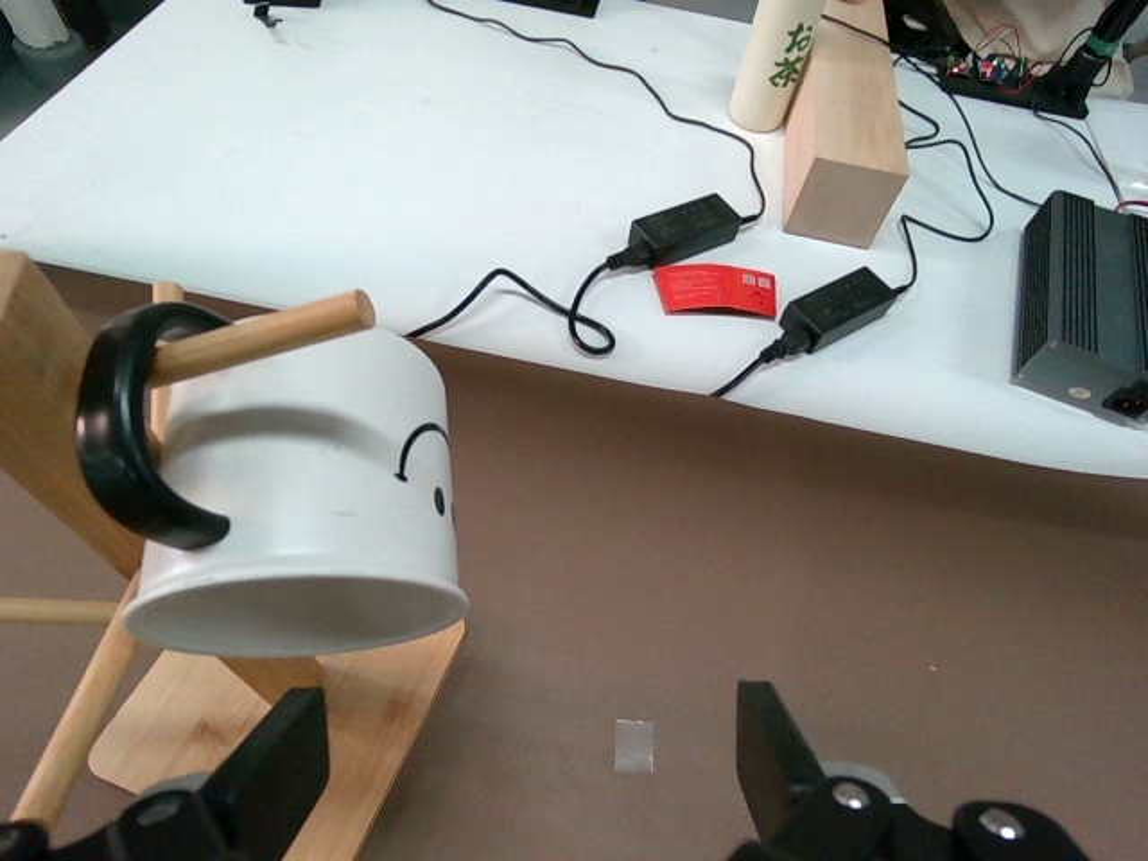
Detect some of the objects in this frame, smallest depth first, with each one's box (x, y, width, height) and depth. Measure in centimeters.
- white mug: [126, 328, 342, 329]; 18.8 cm
- wooden mug rack: [0, 253, 465, 608]; 40.0 cm
- wooden block: [90, 622, 375, 239]; 40.1 cm
- black metal box: [1012, 192, 136, 235]; 62.1 cm
- black power adapter: [712, 267, 187, 131]; 64.2 cm
- red paper tag: [653, 264, 124, 53]; 65.6 cm
- wooden block: [784, 0, 125, 248]; 66.3 cm
- black power adapter: [608, 194, 135, 75]; 66.8 cm
- cream cylindrical cup: [730, 0, 97, 133]; 75.3 cm

